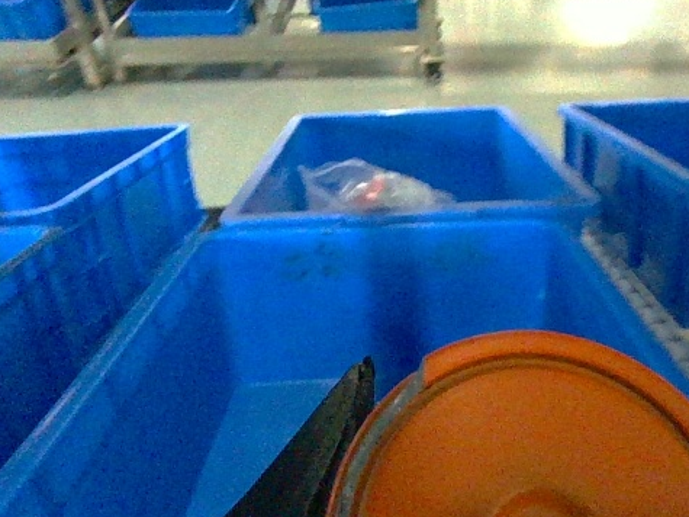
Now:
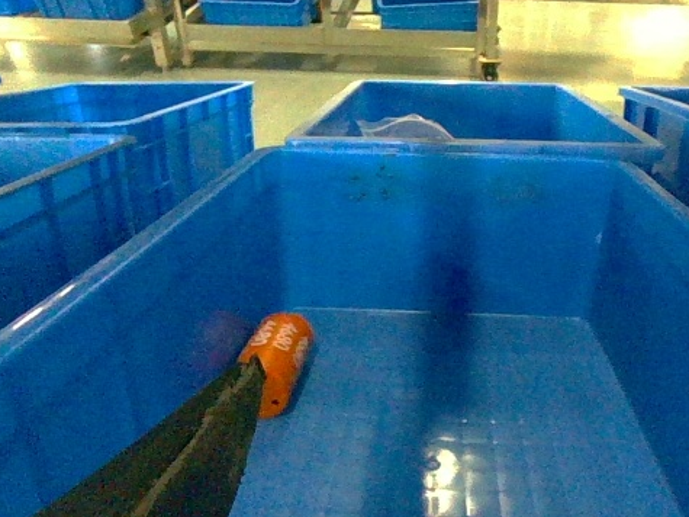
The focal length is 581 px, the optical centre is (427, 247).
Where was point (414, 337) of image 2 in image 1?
hidden
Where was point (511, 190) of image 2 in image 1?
[452, 258]
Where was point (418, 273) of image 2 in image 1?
[367, 342]
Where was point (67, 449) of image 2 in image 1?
out of view
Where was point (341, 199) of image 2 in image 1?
[282, 279]
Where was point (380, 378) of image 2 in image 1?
hidden
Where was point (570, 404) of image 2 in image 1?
hidden
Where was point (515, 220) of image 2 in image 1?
[458, 284]
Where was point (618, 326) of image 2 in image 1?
hidden
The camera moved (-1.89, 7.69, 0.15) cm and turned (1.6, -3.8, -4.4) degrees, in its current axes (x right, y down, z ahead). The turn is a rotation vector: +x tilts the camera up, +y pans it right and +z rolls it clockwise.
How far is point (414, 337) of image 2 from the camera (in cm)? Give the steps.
In image 1: hidden, so can't triangulate
Depth by eye ≈ 51.5 cm
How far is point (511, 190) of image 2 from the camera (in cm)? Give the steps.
In image 1: (452, 258)
Lens distortion: small
With the camera's turn undone = (452, 258) rotated by (-1.6, 3.8, 4.4) degrees = (489, 278)
Parallax in y = 278 - 190 = 88 px
Pixels from centre = 278 - 247 = 31 px
Depth = (focal length · move down - pixels from centre · move ahead) / parallax = (581 · 7.69 - 31 · 0.15) / 88 = (4467.89 - 4.65) / 88 = 4463.24 / 88 = 50.7 cm
